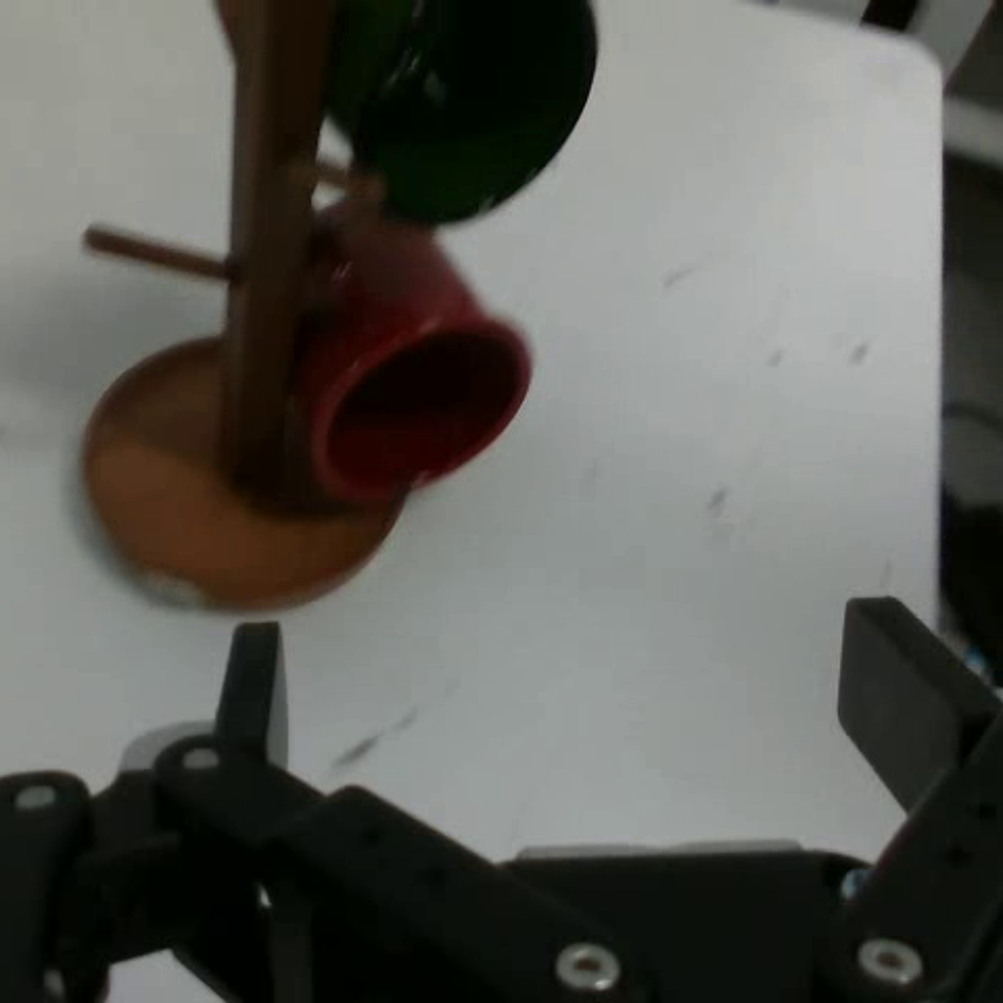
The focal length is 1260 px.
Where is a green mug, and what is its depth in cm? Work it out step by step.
Location: (475, 95)
Edges: (331, 112), (581, 112)
Size in pixels = 581 - 331 = 250 px
True size: about 8.0 cm
Distance = focal length * true size / size in pixels = 1260 * 8.0 / 250 = 40.3 cm
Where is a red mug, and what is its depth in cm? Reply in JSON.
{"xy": [410, 391], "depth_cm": 54.6}
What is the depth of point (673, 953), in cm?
10.3
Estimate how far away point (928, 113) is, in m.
0.79
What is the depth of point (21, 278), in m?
0.62
